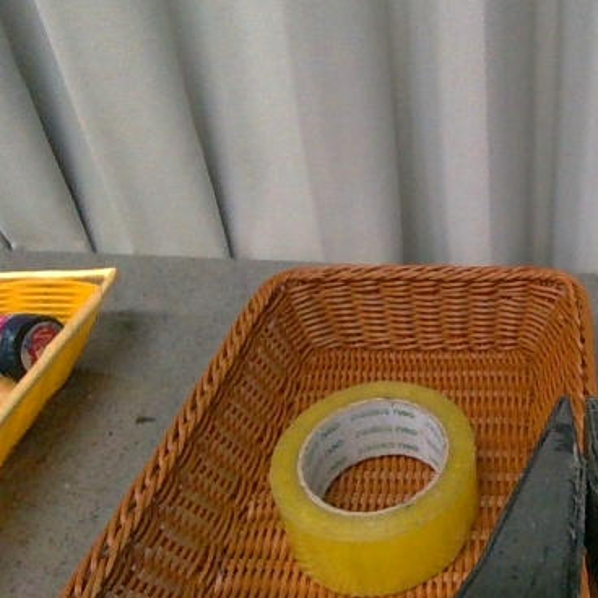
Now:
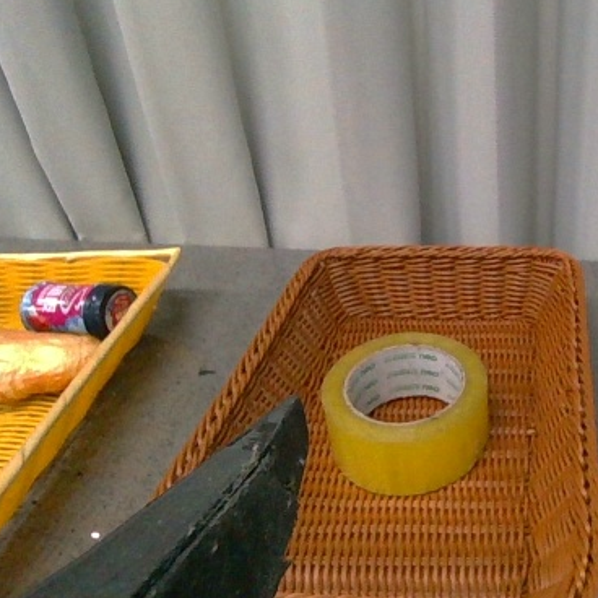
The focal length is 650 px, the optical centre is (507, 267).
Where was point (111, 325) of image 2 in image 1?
[28, 366]
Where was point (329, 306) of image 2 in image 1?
[290, 338]
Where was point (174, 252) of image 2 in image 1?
[109, 273]
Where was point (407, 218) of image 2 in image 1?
[385, 224]
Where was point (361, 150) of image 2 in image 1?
[330, 150]
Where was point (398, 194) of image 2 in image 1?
[375, 199]
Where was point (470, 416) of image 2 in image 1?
[453, 500]
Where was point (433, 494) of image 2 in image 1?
[408, 594]
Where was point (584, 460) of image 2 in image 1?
hidden
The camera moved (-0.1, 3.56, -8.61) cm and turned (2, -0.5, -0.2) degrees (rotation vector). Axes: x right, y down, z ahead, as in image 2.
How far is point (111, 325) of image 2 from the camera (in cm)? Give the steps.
Same point in image 1: (28, 366)
Lens distortion: too large to triangulate
Depth: about 54.6 cm
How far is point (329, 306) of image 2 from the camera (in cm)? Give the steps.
Same point in image 1: (290, 338)
Lens distortion: small
With the camera's turn undone = (290, 338) rotated by (-2, 0.5, 0.2) degrees = (295, 360)
Disparity in y = 360 - 306 = 54 px
Pixels from centre = 360 - 267 = 93 px
Depth = (focal length * move down - pixels from centre * move ahead) / disparity = (650 * 3.56 - 93 * (-8.61)) / 54 = (2314 - (-800.73)) / 54 = 3114.73 / 54 = 57.7 cm
